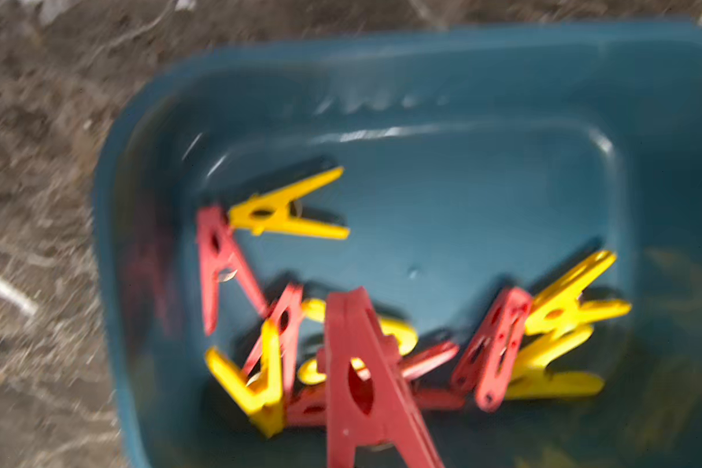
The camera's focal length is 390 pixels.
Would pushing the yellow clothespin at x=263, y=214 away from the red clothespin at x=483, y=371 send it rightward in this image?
no
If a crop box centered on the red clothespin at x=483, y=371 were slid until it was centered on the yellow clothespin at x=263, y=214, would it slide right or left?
left
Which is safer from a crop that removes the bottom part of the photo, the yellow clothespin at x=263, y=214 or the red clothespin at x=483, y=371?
the yellow clothespin
